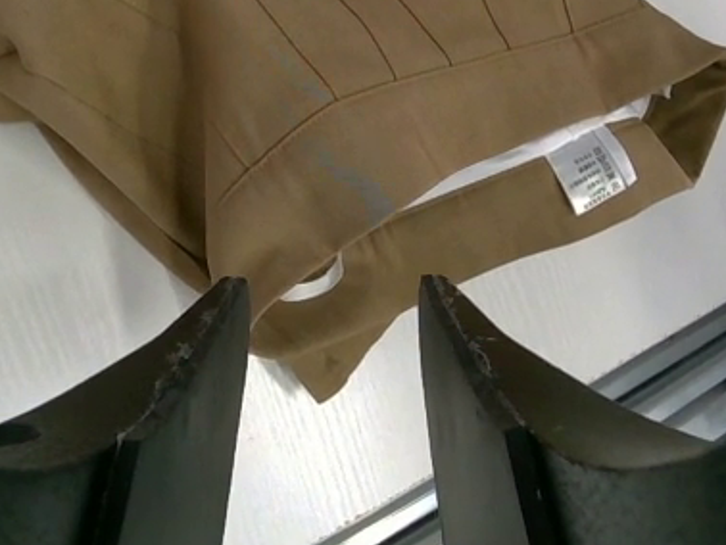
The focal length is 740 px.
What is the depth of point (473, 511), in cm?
8.4
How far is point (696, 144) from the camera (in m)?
0.39
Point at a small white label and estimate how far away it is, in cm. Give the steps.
Position in the image: (592, 167)
Edges: (578, 139), (608, 199)
Size in pixels = √((608 - 578)² + (199 - 139)²) = 67 px
True size ≈ 3.0 cm
Distance = focal length × true size / size in pixels = 740 × 3.0 / 67 = 33.1 cm
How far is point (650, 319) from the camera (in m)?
0.43
